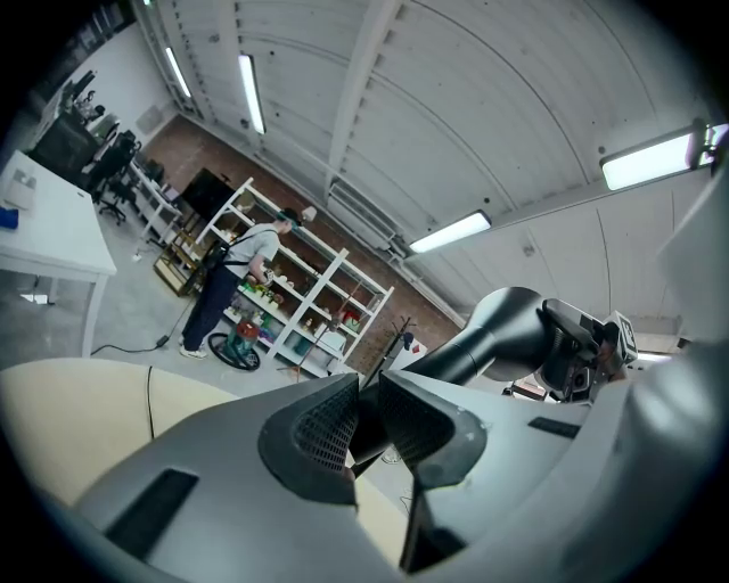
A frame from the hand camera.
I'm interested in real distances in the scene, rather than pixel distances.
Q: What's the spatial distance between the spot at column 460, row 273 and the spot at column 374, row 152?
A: approximately 2.37 m
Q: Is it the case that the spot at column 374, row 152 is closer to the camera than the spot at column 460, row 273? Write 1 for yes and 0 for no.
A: 1
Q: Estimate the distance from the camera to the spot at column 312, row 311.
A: approximately 2.89 m
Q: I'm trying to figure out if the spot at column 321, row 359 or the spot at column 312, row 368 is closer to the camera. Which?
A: the spot at column 312, row 368
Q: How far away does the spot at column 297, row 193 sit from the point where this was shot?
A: approximately 3.01 m
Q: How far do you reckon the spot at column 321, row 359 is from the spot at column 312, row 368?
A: approximately 0.44 m
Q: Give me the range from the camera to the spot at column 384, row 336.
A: approximately 3.51 m
